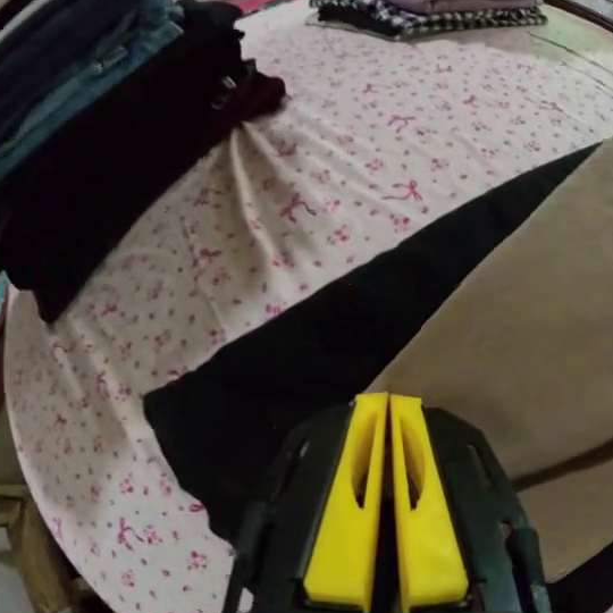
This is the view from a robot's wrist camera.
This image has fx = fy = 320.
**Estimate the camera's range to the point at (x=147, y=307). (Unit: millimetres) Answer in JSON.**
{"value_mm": 382}

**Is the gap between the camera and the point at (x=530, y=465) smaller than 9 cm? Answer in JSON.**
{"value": false}

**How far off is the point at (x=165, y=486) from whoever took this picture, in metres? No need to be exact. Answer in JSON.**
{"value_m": 0.27}

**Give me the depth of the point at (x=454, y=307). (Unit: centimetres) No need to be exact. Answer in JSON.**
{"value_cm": 19}

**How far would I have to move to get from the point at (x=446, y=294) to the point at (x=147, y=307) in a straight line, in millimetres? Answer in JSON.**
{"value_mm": 336}

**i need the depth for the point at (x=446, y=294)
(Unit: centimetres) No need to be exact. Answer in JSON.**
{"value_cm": 23}

